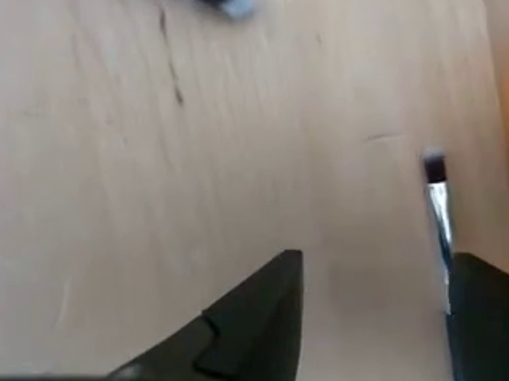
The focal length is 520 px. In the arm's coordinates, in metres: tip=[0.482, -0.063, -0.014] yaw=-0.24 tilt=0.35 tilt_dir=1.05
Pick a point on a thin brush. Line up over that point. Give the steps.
Thin brush: at (438, 214)
Where the gripper would land: (382, 273)
Offset right in the picture ≈ 0.010 m
Offset up in the picture ≈ 0.013 m
Picture right, in the arm's axes = (cos(yaw), sin(yaw)) = (cos(-0.24), sin(-0.24)) = (0.971, -0.238)
Picture up, in the arm's axes = (-sin(yaw), cos(yaw)) = (0.238, 0.971)
Move = offset right · picture right + offset up · picture up = 0.010 · (0.971, -0.238) + 0.013 · (0.238, 0.971) = (0.013, 0.010) m
Goal = tip + move = (0.482, -0.063) + (0.013, 0.010) = (0.495, -0.053) m
Distance to move = √(0.013² + 0.010²) = 0.016 m
Already lined up (within 0.02 m)? 0.016 < 0.02, so yes
